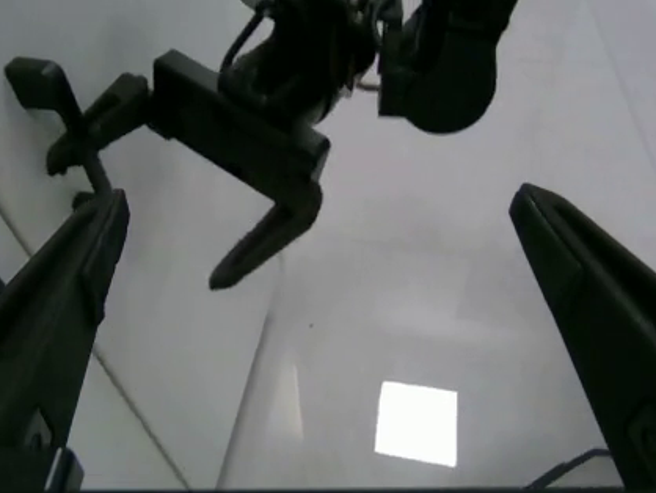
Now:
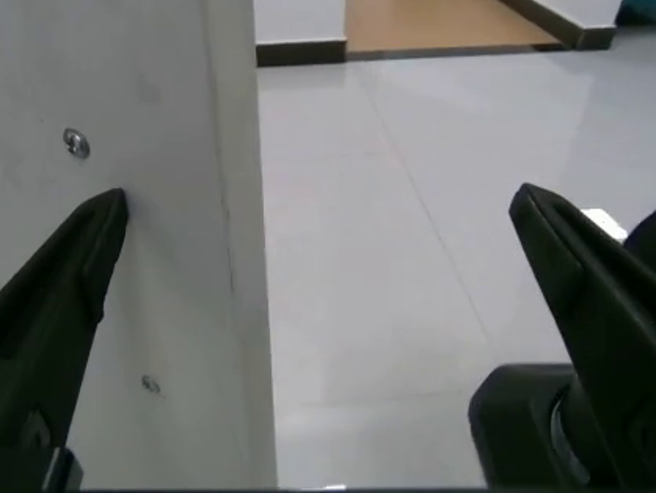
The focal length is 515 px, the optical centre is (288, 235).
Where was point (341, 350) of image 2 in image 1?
hidden
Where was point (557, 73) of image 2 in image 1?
out of view
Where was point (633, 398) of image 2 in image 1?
on the gripper
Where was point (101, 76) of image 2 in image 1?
out of view
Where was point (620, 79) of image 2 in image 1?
out of view
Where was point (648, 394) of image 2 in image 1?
on the gripper
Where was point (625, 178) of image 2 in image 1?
out of view
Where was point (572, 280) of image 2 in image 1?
on the gripper
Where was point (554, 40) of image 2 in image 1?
out of view
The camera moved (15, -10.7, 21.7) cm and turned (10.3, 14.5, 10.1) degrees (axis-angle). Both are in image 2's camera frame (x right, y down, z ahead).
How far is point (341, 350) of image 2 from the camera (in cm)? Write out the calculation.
Same point in image 1: hidden, so can't triangulate
Depth by eye ~ 85.7 cm
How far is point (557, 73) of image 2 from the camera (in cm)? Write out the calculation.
Same point in image 1: out of view, so can't triangulate
Depth by eye ~ 174.4 cm
